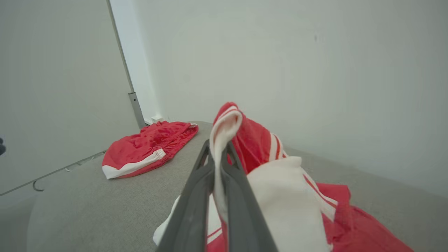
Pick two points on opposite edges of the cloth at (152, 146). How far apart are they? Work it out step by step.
Real size ≈ 25.5 cm
Endpoints: (103, 171), (196, 125)
Apparent size = √((196 − 103)² + (171 − 125)²) = 104 px
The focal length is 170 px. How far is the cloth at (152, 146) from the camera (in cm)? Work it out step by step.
Distance from the camera = focal length × real size ÷ apparent size = 170 × 25.5 ÷ 104 = 41.7 cm
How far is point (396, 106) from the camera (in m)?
0.375
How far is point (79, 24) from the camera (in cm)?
81.5
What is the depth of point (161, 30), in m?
0.833
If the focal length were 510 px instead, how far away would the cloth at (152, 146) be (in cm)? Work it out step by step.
Distance from the camera = focal length × real size ÷ apparent size = 510 × 25.5 ÷ 104 = 125.0 cm
